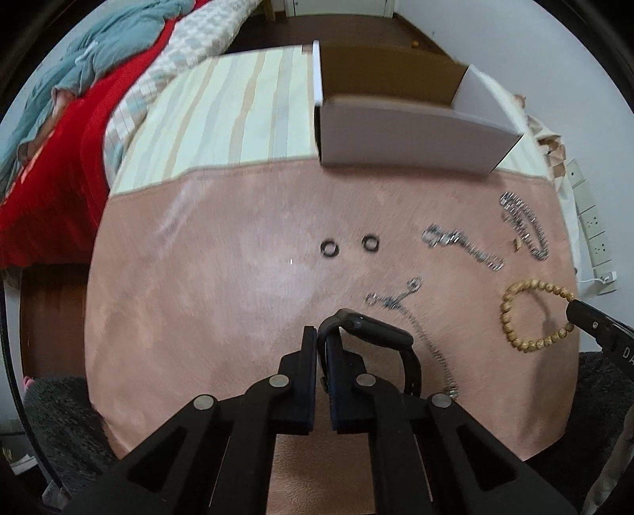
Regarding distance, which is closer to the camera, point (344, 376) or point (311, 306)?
point (344, 376)

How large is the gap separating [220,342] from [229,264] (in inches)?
2.48

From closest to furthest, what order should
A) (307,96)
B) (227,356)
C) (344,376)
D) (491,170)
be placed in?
(344,376), (227,356), (491,170), (307,96)

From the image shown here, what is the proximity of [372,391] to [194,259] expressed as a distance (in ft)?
0.583

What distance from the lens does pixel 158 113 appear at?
0.807ft

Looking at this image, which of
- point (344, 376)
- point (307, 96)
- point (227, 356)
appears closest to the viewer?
point (344, 376)

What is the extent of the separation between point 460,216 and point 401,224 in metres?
0.062

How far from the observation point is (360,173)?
0.675 ft

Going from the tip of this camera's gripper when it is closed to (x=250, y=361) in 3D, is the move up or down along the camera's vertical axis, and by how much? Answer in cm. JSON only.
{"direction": "down", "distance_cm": 3.4}

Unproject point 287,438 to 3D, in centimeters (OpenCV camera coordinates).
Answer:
(-2.5, 13.1, 15.4)

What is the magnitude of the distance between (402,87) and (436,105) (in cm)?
5.2

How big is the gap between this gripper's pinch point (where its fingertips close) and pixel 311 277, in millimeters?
61

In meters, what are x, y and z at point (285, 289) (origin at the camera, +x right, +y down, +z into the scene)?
(-0.025, 0.015, 0.182)

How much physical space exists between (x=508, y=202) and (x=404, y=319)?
18.0 cm

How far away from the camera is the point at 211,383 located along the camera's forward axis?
165 millimetres

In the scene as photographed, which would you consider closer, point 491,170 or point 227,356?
point 227,356

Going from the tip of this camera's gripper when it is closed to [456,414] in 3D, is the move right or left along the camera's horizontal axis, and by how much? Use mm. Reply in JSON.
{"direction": "right", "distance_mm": 43}

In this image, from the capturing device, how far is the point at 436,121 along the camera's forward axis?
0.484ft

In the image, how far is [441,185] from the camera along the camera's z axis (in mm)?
202

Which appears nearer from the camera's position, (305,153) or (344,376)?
(344,376)

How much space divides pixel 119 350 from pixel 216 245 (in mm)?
149

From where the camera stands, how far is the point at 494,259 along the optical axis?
0.183 meters

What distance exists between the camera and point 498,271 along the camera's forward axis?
180 millimetres

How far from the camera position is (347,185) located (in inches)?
7.97

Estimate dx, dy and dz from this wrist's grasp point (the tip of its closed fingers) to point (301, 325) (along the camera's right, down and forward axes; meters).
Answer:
(-0.013, 0.006, 0.045)

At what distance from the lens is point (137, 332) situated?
6.84 inches

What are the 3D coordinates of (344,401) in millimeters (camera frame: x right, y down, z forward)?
(8, 44, 71)
